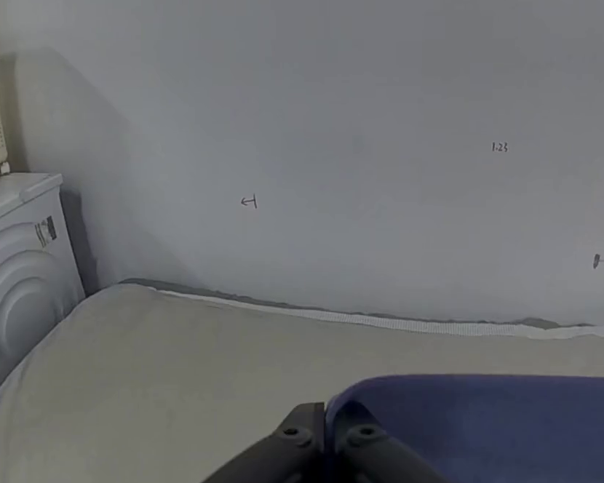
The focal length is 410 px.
Prompt: Depth estimate for the surface at (279, 360), please. Answer in centimeters.
Response: 91.4

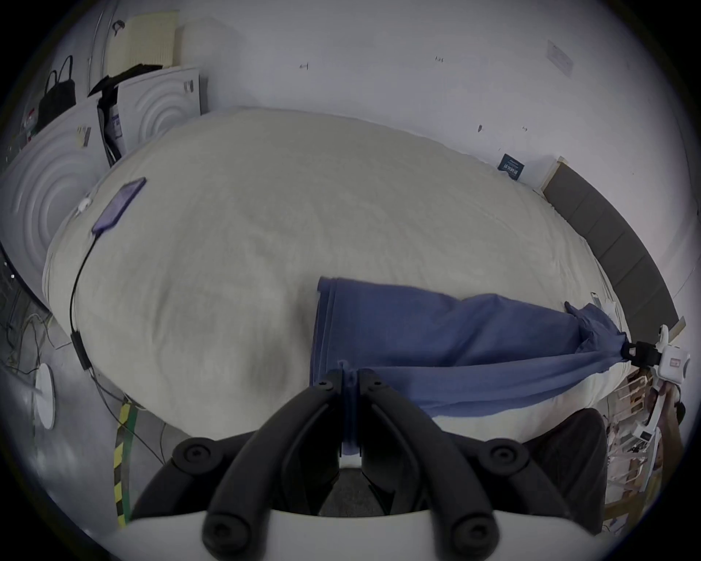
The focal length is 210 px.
Prompt: Depth estimate for the surface at (432, 261), please. Answer in centimeters.
Response: 25.8

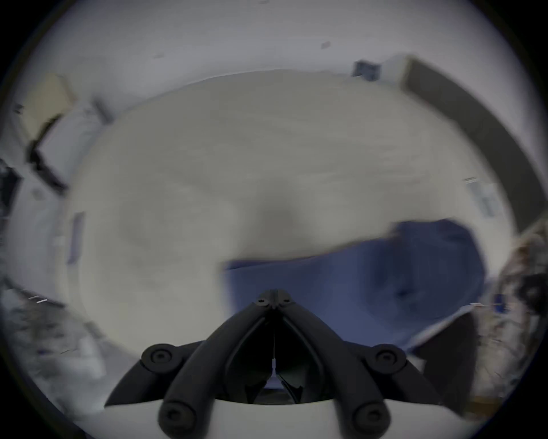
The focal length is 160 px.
Prompt: Depth estimate for the surface at (243, 157), please. Answer in centimeters.
Response: 26.2

